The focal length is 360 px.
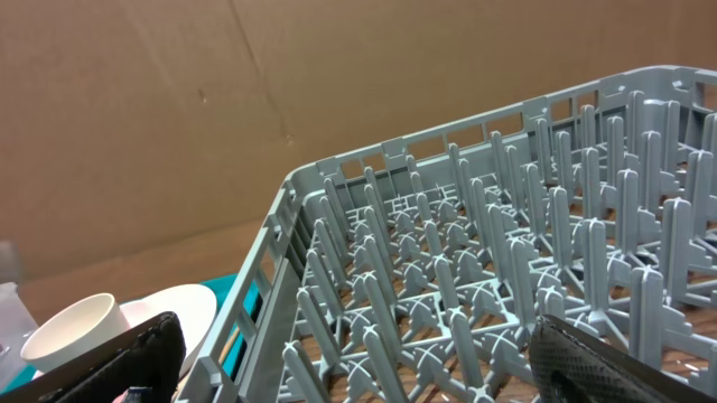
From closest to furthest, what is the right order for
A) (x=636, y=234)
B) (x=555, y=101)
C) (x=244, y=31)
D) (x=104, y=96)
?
(x=636, y=234)
(x=555, y=101)
(x=244, y=31)
(x=104, y=96)

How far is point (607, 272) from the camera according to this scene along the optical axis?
269mm

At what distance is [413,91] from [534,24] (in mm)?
190

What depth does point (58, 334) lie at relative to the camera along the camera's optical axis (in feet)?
1.05

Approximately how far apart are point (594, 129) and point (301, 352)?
42.5 cm

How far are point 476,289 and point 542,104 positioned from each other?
0.903 feet

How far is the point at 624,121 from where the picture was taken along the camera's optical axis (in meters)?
0.44

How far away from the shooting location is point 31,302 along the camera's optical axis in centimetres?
66.3

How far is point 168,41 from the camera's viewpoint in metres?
0.53

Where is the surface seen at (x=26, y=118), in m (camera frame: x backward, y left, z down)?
(-0.597, 0.546, -0.136)

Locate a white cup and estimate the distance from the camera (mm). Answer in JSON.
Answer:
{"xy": [67, 329], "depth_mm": 322}

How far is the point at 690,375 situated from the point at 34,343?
1.634 ft

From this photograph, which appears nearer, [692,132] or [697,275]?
[697,275]

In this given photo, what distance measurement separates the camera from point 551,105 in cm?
45.6

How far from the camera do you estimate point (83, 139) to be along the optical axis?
60.8 centimetres

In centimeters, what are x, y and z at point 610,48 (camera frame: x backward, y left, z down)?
(-52.2, -37.0, -22.0)

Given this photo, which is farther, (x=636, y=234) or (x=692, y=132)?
(x=692, y=132)

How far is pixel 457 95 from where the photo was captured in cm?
55.6
